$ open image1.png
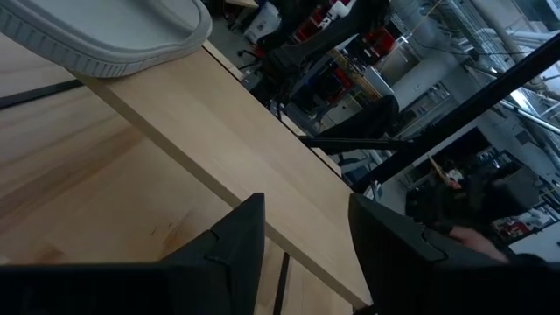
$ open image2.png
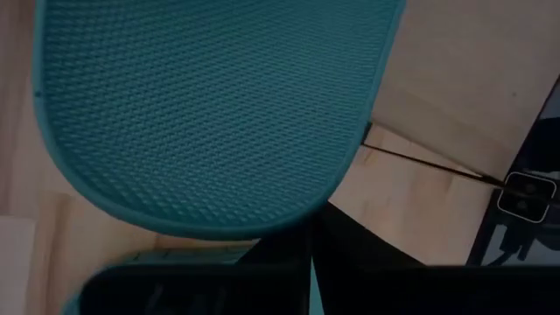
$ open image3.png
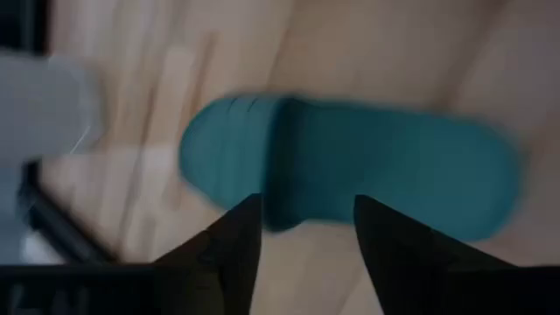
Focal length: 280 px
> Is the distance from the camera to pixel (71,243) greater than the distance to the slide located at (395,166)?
Yes.
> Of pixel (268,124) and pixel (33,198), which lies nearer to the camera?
pixel (268,124)
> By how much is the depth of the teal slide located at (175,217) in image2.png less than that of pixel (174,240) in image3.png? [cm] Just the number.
27
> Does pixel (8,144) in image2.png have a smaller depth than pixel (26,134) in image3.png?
Yes.
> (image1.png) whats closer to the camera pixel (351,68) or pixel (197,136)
pixel (197,136)
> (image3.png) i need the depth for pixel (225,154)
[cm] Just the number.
22
